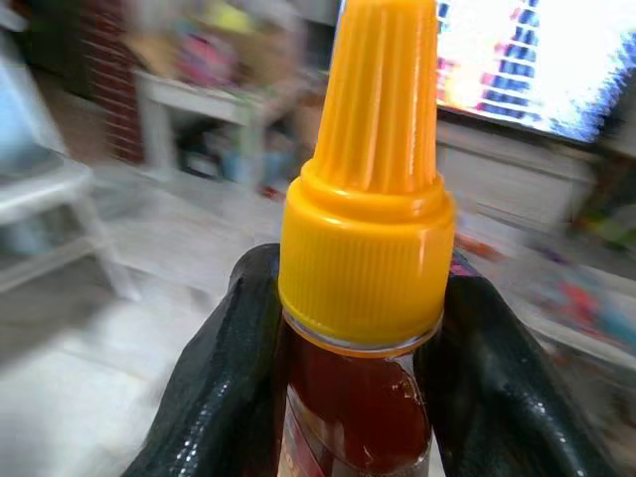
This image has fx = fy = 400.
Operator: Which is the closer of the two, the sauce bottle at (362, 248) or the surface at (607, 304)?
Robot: sauce bottle at (362, 248)
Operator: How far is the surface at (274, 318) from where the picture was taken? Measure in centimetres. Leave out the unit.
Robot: 6.4
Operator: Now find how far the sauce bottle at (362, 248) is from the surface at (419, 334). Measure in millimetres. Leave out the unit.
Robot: 18
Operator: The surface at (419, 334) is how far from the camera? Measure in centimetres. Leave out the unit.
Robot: 6.4
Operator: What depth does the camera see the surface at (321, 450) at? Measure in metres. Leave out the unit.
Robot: 0.074
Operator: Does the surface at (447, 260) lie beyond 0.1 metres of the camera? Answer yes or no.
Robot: no
